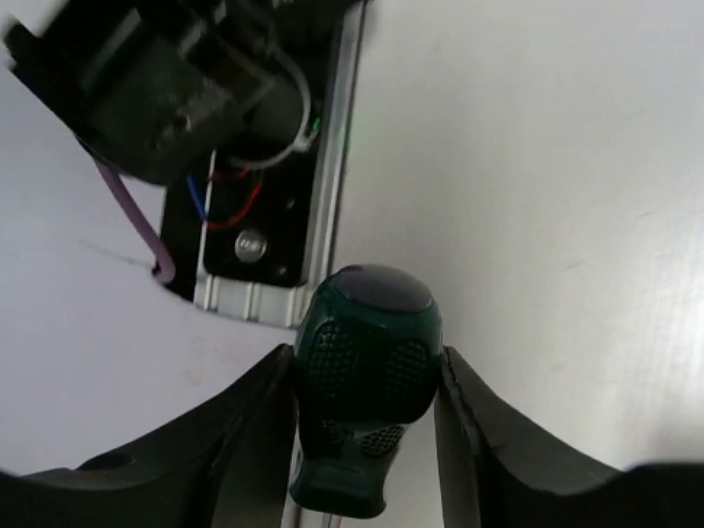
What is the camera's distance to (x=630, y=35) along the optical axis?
11.30 inches

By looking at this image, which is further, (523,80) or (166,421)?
(166,421)

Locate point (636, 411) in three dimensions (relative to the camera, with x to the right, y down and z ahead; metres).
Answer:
(0.146, 0.075, 0.277)

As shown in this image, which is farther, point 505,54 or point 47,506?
point 505,54

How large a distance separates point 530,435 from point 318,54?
0.301 m

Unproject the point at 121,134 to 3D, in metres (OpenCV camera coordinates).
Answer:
(-0.091, -0.051, 0.233)

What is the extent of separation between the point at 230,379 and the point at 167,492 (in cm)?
31.3

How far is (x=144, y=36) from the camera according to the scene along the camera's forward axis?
21.9cm

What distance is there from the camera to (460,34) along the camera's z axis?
32.0 cm

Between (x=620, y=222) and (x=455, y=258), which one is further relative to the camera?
(x=455, y=258)

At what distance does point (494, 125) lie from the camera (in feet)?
1.020

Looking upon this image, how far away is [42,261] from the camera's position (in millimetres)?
424

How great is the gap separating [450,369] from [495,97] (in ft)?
0.752

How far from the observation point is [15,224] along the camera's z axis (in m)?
0.435

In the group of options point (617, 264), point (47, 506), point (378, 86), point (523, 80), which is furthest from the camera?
point (378, 86)

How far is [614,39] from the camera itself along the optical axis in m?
0.290

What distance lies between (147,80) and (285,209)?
0.437ft

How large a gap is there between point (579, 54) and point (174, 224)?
0.874ft

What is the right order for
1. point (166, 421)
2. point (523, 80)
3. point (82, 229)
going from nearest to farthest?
point (523, 80) < point (166, 421) < point (82, 229)

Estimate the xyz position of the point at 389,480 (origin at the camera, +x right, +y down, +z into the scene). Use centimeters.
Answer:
(2.2, 12.6, 32.3)

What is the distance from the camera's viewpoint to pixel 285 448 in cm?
11.9

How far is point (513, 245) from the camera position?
11.96 inches

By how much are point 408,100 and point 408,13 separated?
50 millimetres
